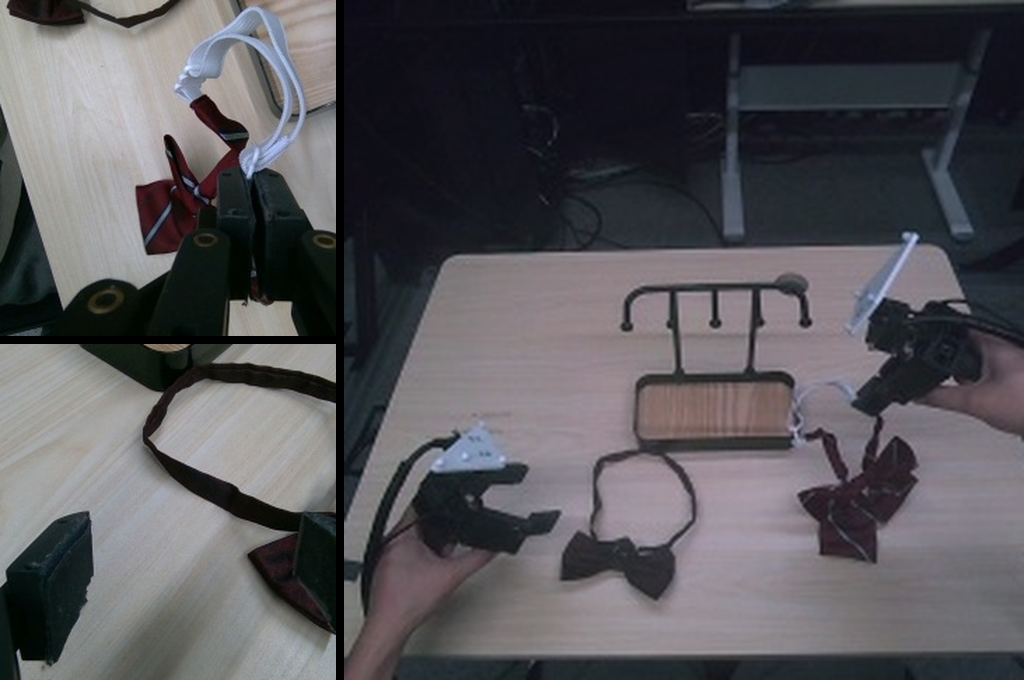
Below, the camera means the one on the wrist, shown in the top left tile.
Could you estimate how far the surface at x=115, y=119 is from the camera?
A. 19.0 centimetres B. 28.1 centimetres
B
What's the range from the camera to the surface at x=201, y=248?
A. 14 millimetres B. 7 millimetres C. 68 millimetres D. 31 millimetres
C
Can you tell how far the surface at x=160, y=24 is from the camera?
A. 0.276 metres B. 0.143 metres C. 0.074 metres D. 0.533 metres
A
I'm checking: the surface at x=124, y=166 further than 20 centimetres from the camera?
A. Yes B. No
A
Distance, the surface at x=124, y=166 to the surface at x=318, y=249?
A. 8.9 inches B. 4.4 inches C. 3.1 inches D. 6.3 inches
A
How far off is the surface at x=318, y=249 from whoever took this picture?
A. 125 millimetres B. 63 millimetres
B
